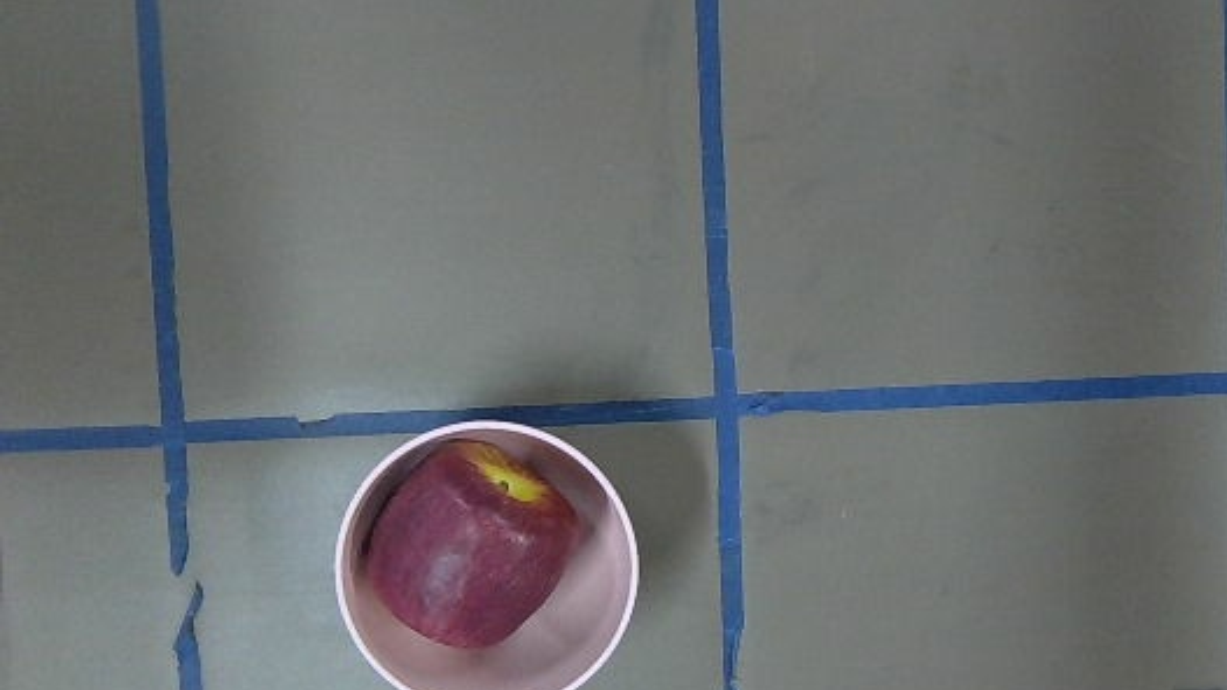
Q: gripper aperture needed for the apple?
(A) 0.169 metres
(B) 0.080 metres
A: B
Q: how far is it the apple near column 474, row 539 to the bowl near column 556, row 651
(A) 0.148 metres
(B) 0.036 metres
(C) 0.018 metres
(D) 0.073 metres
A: D
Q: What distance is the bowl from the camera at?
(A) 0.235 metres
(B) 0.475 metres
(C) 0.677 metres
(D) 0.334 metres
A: B
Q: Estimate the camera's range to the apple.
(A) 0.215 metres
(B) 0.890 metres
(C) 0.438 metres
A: C
